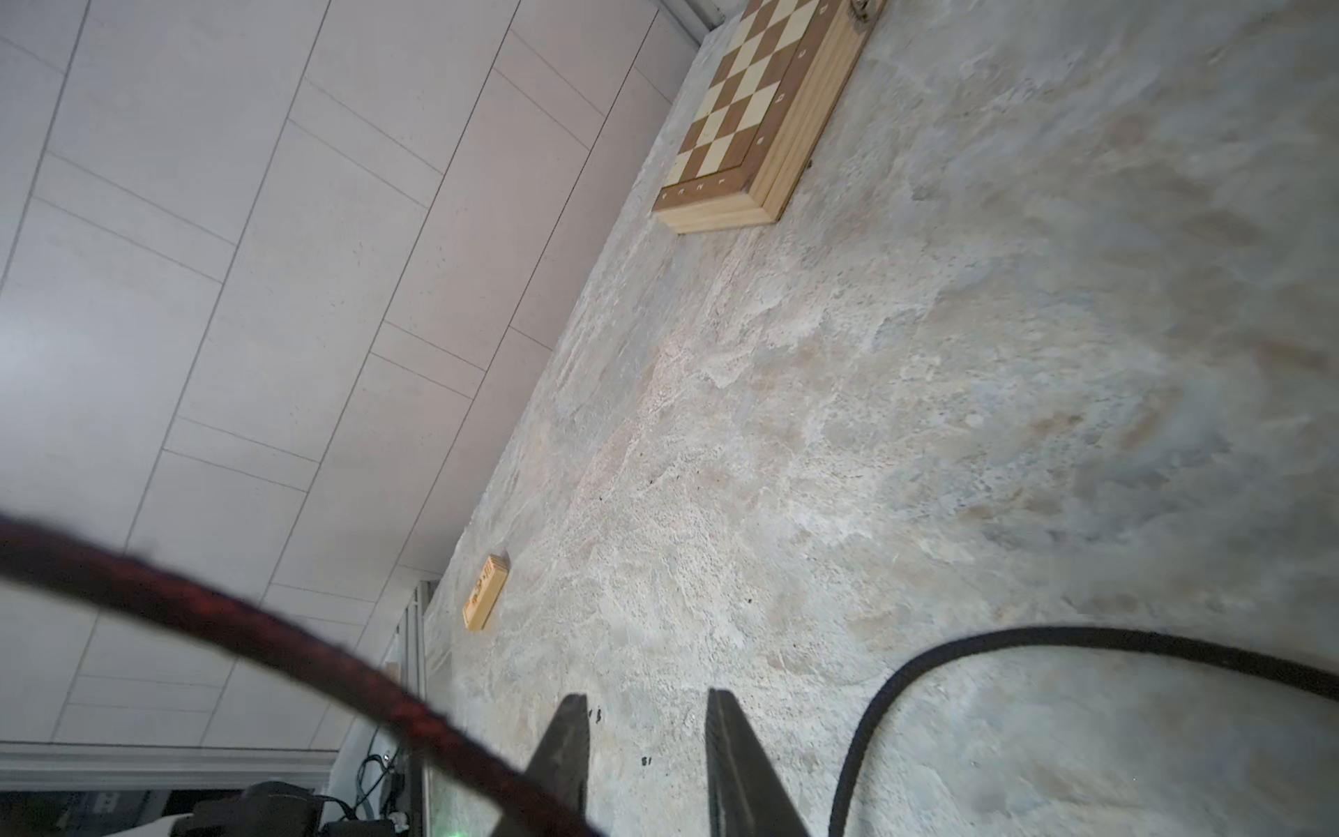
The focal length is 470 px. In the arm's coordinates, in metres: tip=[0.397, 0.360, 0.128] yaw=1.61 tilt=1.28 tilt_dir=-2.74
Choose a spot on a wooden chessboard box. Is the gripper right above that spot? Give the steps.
Wooden chessboard box: at (797, 42)
Where the gripper would land: (895, 758)
Error right in the image ≈ 0.076 m, ignoring height (the point only appears left of the landing spot because of the viewpoint)
Error up in the image ≈ 0.337 m
Image right, in the arm's axes = (cos(yaw), sin(yaw)) = (cos(1.61), sin(1.61)) = (-0.039, 0.999)
Image up, in the arm's axes = (-sin(yaw), cos(yaw)) = (-0.999, -0.039)
Move = error right × image right + error up × image up = 0.076 × (-0.039, 0.999) + 0.337 × (-0.999, -0.039) = (-0.340, 0.063) m
Goal = tip + move = (0.397, 0.360) + (-0.340, 0.063) = (0.057, 0.423) m
Distance to move = √((-0.340)² + 0.063²) = 0.346 m
Lined up (within 0.02 m)? 0.346 ≥ 0.02, so no
